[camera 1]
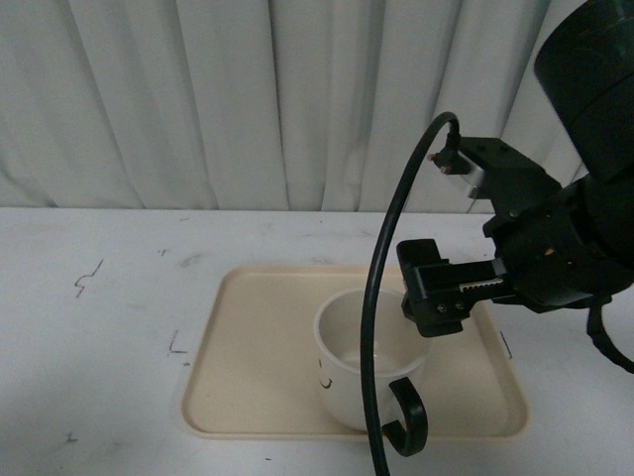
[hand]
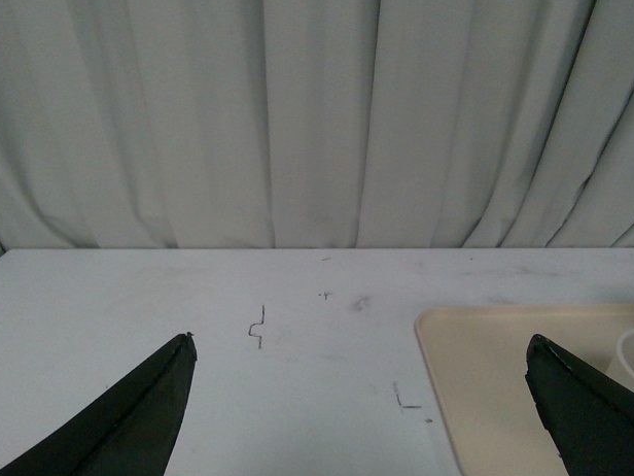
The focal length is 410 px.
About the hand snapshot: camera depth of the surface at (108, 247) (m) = 0.609
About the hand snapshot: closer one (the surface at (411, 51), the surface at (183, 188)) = surface at (411, 51)
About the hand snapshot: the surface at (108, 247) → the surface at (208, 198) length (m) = 0.190
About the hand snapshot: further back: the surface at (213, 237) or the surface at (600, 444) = surface at (213, 237)
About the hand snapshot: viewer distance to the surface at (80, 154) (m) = 0.502
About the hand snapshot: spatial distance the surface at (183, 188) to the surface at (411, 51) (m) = 0.322
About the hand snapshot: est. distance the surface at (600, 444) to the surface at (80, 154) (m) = 0.565
